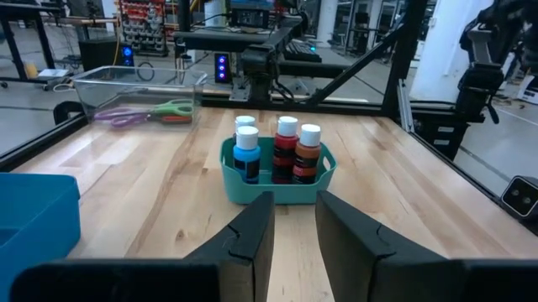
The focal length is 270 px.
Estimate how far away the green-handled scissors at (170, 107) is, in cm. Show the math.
Real span ≈ 7.6 cm
Edges: (154, 107), (192, 107)
Span in the image = 192 − 154 = 38 px
Depth = focal length × real span ÷ span in the image = 270 × 7.6 ÷ 38 = 54.0 cm
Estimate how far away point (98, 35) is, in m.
4.551
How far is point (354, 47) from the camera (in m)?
4.537
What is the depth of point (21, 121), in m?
2.724
